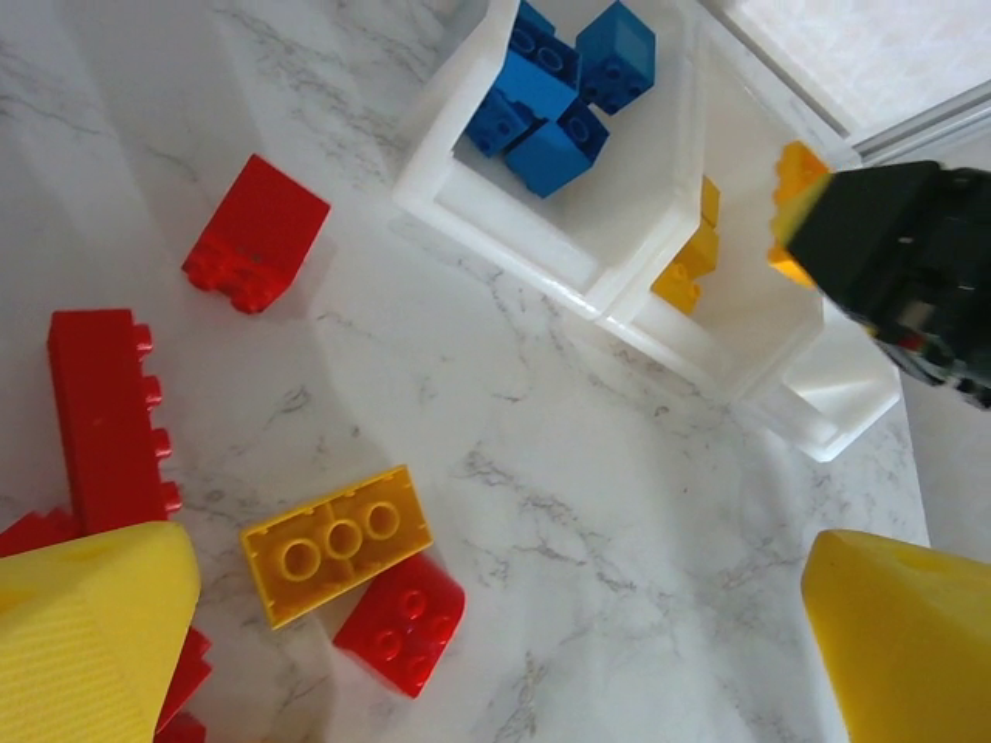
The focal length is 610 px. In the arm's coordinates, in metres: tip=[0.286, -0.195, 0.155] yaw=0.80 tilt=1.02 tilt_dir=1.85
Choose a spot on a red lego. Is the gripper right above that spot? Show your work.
Red lego: pixel (250, 254)
Where the gripper would land: (245, 557)
Gap right in the picture ~ -0.016 m
Gap up in the picture ~ 0.094 m
Picture right, in the arm's axes = (cos(yaw), sin(yaw)) = (cos(0.80), sin(0.80)) = (0.697, 0.717)
Picture up, in the arm's axes = (-sin(yaw), cos(yaw)) = (-0.717, 0.697)
Move = gap right * picture right + gap up * picture up = -0.016 * (0.697, 0.717) + 0.094 * (-0.717, 0.697) = (-0.079, 0.054) m
New position = tip + move = (0.286, -0.195) + (-0.079, 0.054) = (0.207, -0.141) m
Distance to move = sqrt((-0.079)**2 + 0.054**2) = 0.096 m
Lined up (within 0.02 m)? 0.096 >= 0.02, so no
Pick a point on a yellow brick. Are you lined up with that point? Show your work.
Yellow brick: pixel (312, 553)
Where the gripper would land: (245, 557)
Gap right in the picture ~ 0.021 m
Gap up in the picture ~ 0.001 m
Picture right, in the arm's axes = (cos(yaw), sin(yaw)) = (cos(0.80), sin(0.80)) = (0.697, 0.717)
Picture up, in the arm's axes = (-sin(yaw), cos(yaw)) = (-0.717, 0.697)
Move = gap right * picture right + gap up * picture up = 0.021 * (0.697, 0.717) + 0.001 * (-0.717, 0.697) = (0.014, 0.016) m
New position = tip + move = (0.286, -0.195) + (0.014, 0.016) = (0.300, -0.179) m
Distance to move = sqrt(0.014**2 + 0.016**2) = 0.021 m
Lined up (within 0.02 m)? 0.021 >= 0.02, so no
